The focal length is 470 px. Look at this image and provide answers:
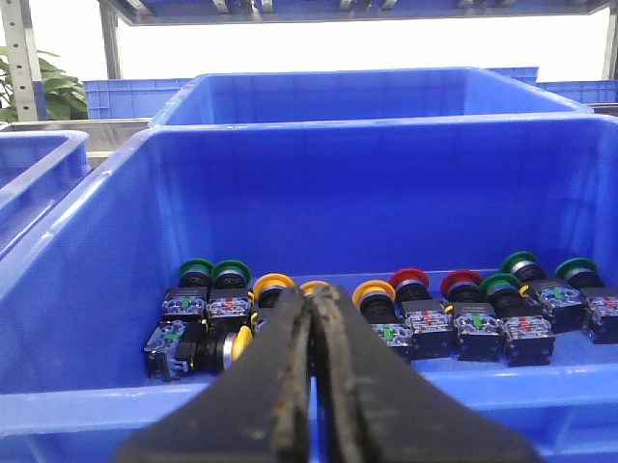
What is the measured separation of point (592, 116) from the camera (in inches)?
16.92

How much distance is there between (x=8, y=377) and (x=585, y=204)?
18.56 inches

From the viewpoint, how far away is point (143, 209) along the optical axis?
37.7 cm

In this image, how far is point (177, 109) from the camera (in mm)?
517

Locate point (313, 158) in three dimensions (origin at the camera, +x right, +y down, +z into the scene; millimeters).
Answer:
(3, -47, 430)

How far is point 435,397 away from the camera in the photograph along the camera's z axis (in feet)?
0.220

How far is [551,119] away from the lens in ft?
1.409

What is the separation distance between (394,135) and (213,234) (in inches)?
7.66

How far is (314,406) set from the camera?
0.409 feet

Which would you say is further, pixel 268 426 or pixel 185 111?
pixel 185 111

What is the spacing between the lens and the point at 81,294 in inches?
10.50

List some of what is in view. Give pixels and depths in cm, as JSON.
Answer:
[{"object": "crate", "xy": [541, 381], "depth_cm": 15.4}]

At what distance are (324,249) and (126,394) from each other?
0.327m

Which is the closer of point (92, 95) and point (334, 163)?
point (334, 163)

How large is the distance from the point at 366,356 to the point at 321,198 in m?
0.369

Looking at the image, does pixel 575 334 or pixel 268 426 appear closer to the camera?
pixel 268 426

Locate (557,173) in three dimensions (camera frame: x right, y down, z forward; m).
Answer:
(0.233, -0.035, 0.449)

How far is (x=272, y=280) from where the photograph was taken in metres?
0.426
